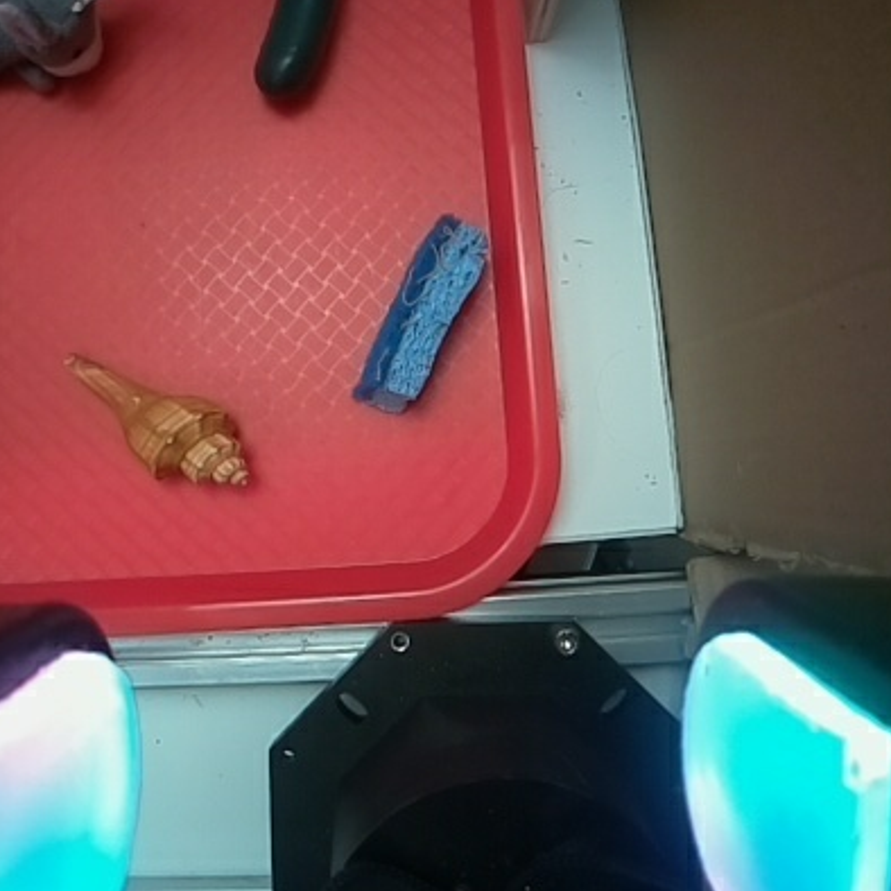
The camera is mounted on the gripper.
Input: check: width of the sponge < 5 centimetres? (Y/N)
Output: Y
Input: The sponge — how long is it? Round it.
Output: 8 centimetres
